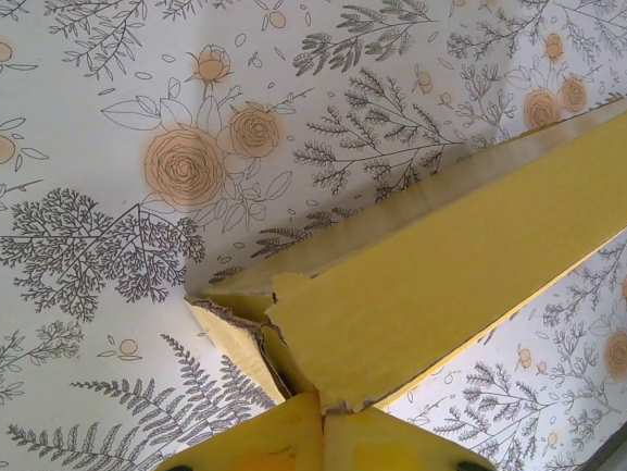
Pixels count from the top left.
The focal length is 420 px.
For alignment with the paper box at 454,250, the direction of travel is right.
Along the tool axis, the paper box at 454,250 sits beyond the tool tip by 3cm.
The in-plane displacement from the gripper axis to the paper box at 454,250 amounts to 3cm to the right and 3cm up.
